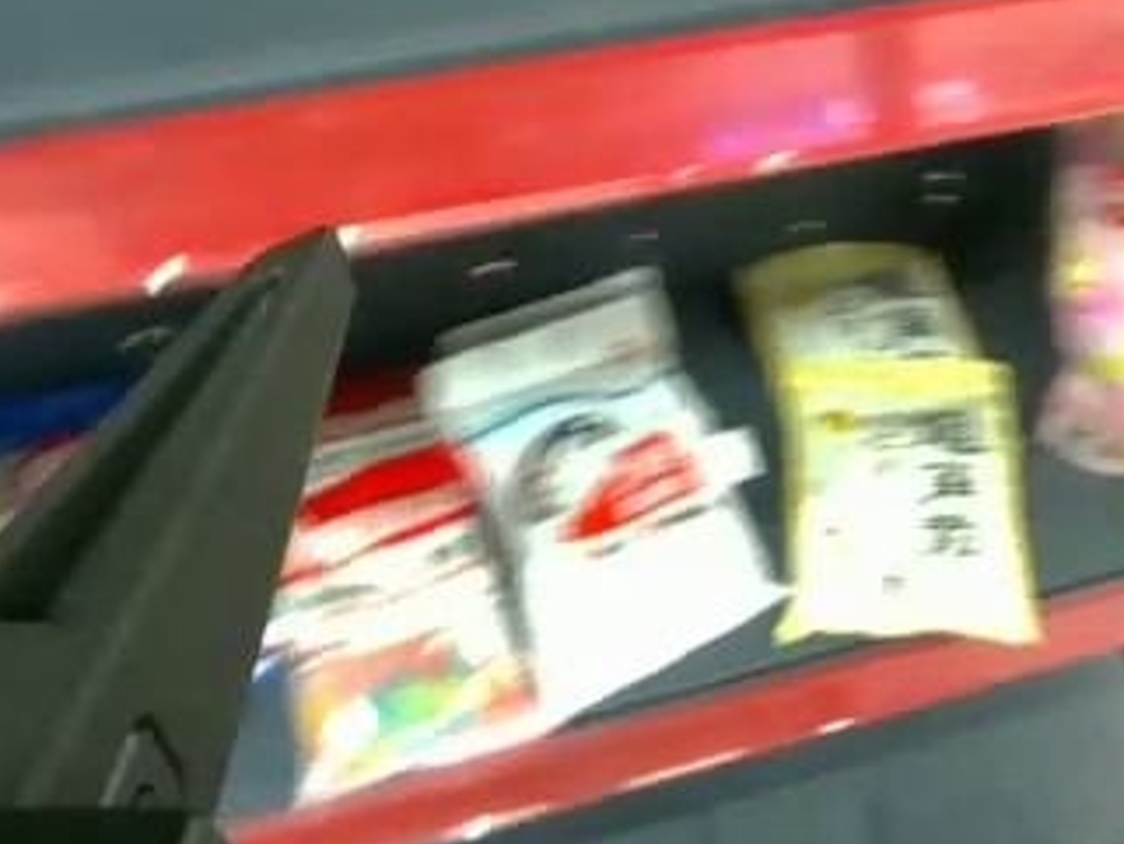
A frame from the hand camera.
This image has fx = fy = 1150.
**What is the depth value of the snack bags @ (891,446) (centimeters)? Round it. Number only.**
69

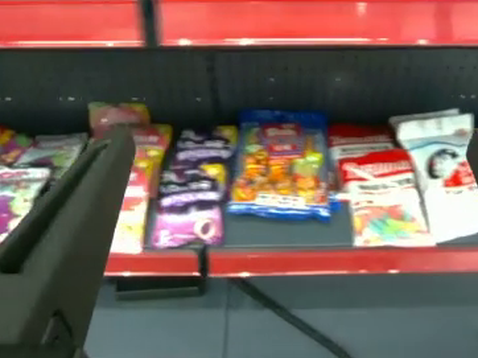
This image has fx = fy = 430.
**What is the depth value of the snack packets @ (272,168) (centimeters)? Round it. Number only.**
73

